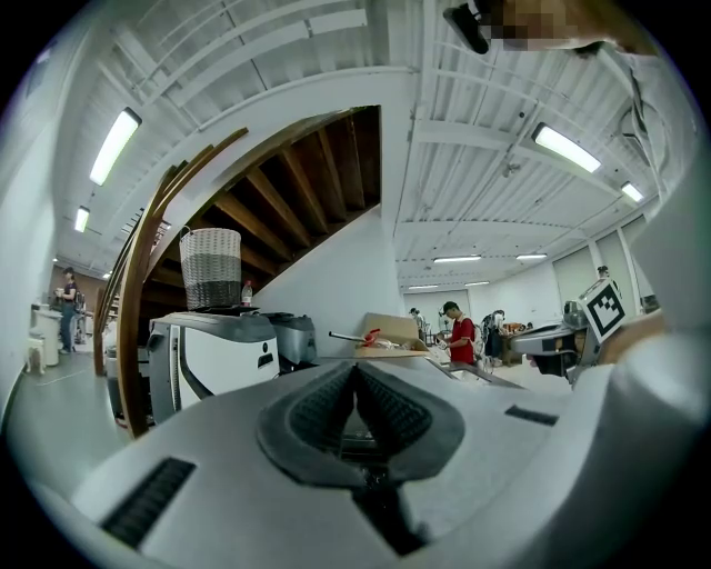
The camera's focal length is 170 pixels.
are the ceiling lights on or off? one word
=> On
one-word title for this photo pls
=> Workshop
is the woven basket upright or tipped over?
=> It's standing upright.
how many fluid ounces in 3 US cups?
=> 3 US cups is 24 US fluid ounces.
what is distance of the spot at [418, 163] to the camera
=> Around 1.56 m
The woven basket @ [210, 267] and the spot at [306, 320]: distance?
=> Around 0.94 m
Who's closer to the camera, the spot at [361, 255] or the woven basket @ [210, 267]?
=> The woven basket @ [210, 267]
